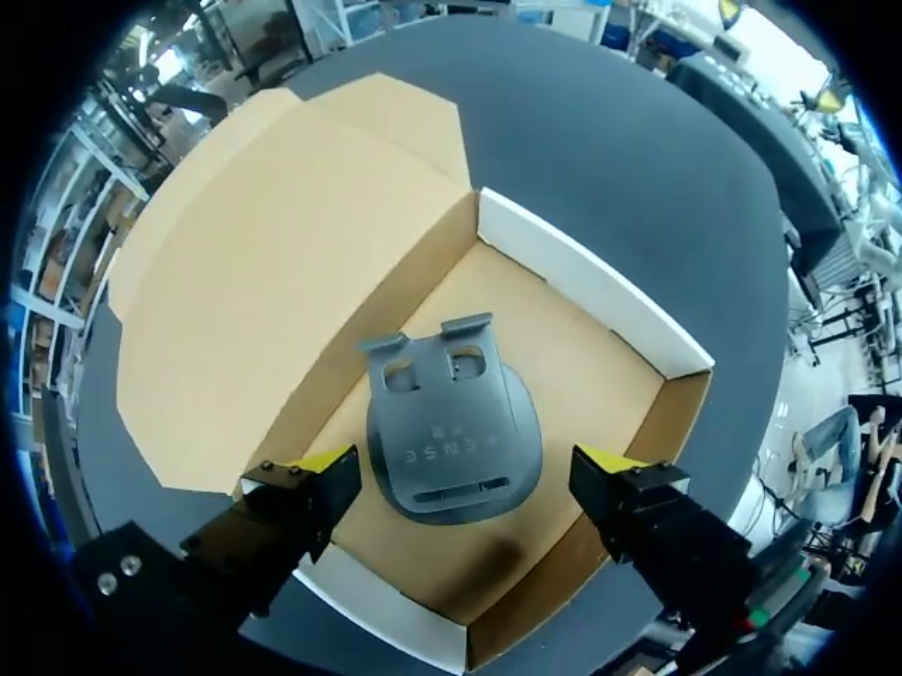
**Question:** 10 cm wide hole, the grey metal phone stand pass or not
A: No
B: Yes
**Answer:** B

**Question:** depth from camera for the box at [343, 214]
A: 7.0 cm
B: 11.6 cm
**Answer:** B

